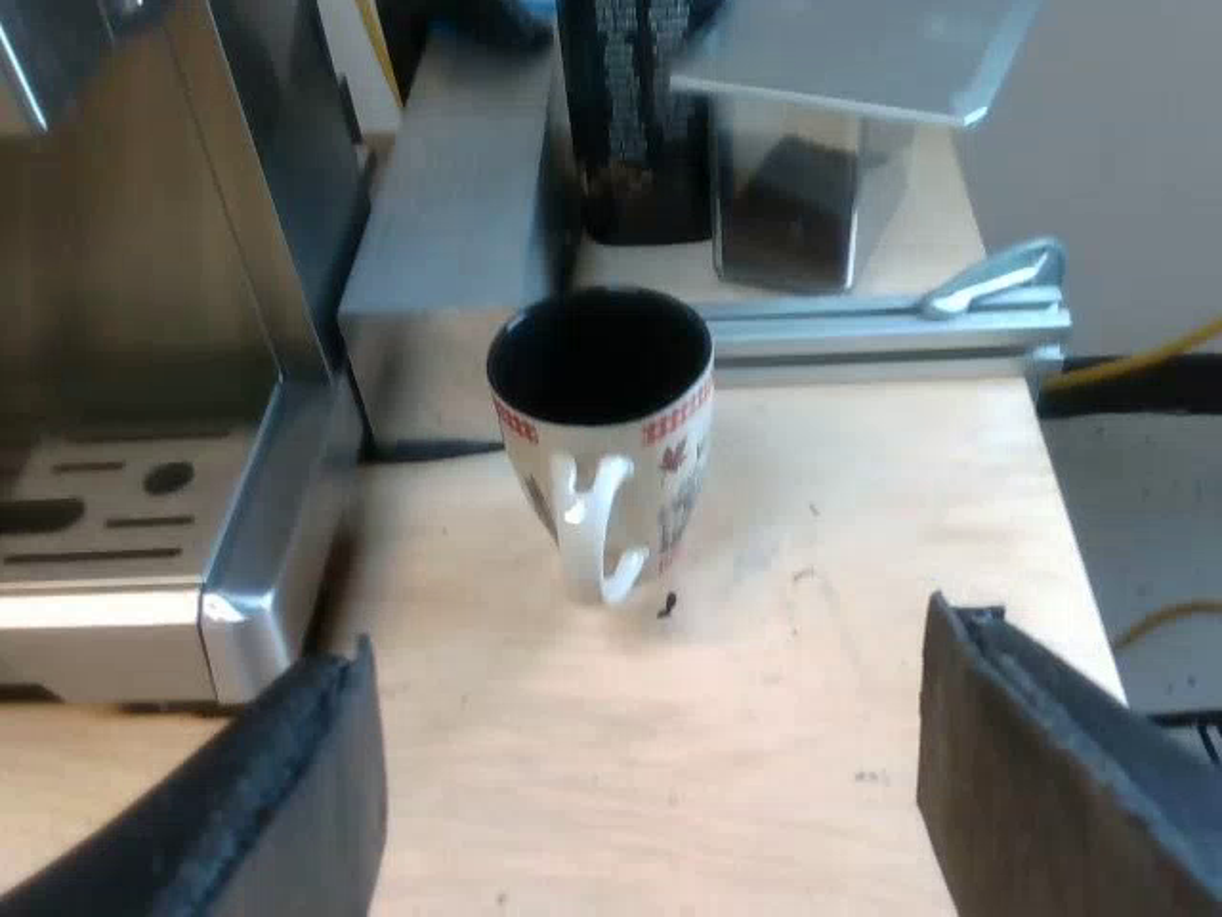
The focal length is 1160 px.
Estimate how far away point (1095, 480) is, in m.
1.596
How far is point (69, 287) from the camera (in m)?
0.464
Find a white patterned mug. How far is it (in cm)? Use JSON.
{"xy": [602, 430], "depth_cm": 39.5}
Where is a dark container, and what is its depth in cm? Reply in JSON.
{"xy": [631, 115], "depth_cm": 59.0}
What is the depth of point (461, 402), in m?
0.515
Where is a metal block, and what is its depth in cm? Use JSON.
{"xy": [459, 230], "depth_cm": 52.8}
